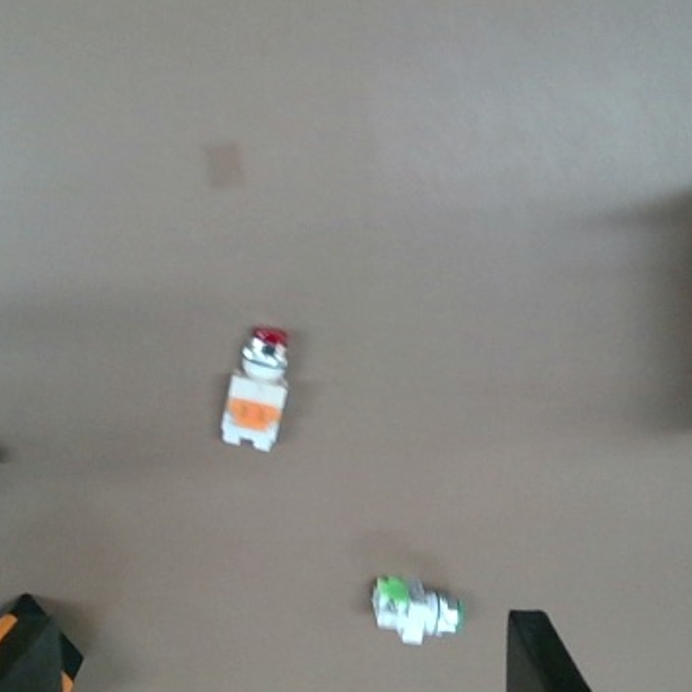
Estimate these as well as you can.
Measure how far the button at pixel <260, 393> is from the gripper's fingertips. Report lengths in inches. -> 13.9 inches.
